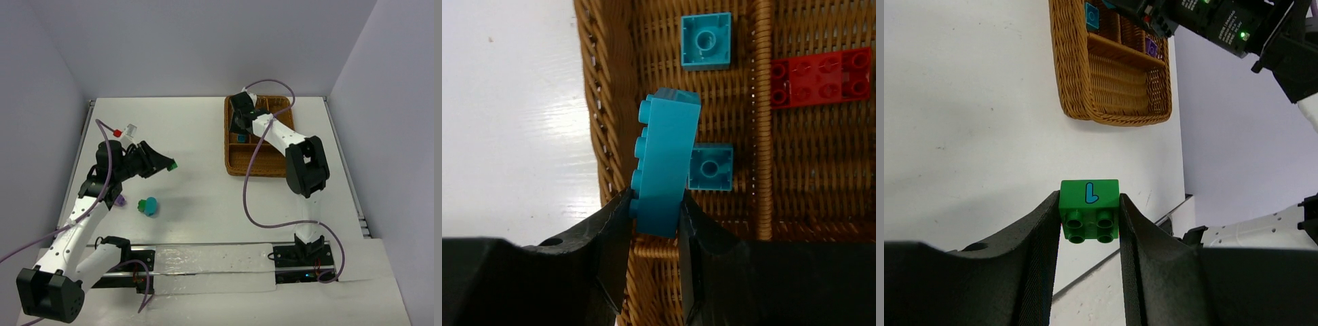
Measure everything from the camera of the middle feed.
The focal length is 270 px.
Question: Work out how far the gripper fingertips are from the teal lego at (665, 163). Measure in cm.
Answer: 4.5 centimetres.

